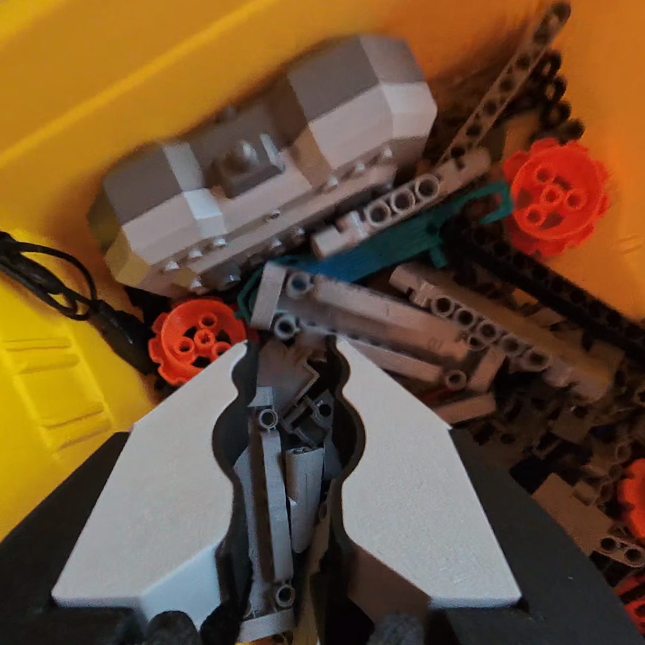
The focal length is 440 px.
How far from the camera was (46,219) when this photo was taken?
138mm

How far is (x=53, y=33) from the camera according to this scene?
93 mm

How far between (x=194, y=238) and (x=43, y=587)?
0.298 feet

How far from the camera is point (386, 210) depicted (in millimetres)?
142

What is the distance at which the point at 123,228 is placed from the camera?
12.3 centimetres

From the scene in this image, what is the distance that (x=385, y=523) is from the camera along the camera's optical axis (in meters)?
0.071

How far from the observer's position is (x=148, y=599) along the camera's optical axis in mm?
57

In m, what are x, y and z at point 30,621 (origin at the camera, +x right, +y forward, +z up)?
(-0.040, 0.053, -0.041)

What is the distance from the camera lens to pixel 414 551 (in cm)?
6.6

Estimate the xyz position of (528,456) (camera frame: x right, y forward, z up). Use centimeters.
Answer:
(7.1, 15.2, -4.7)

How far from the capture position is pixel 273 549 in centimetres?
14.8

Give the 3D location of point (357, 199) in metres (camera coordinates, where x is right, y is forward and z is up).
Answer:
(0.010, 0.143, 0.037)

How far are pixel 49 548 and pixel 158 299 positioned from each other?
0.126m

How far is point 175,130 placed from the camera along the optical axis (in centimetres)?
13.2
